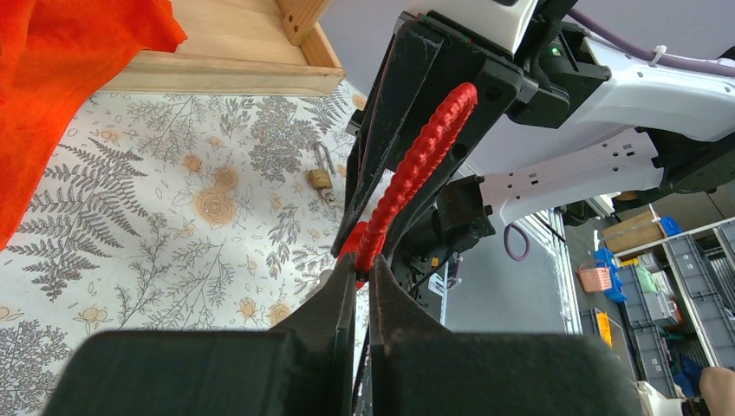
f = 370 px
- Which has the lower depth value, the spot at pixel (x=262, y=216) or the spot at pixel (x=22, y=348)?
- The spot at pixel (x=22, y=348).
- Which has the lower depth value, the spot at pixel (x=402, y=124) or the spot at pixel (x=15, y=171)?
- The spot at pixel (x=402, y=124).
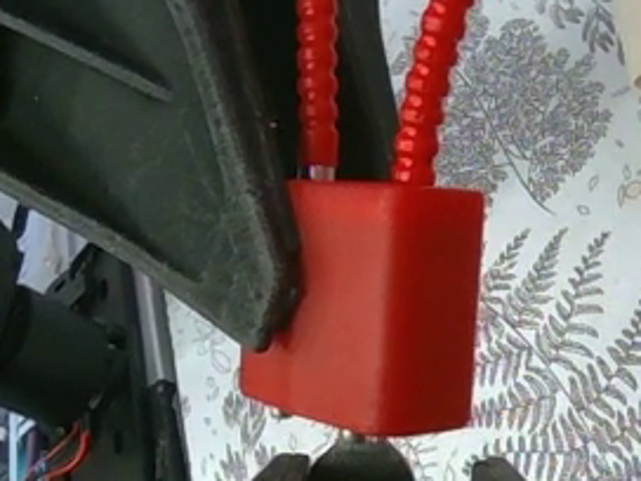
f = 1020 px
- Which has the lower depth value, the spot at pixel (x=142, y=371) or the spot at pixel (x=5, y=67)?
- The spot at pixel (x=5, y=67).
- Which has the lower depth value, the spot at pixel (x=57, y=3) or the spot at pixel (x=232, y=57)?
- The spot at pixel (x=232, y=57).
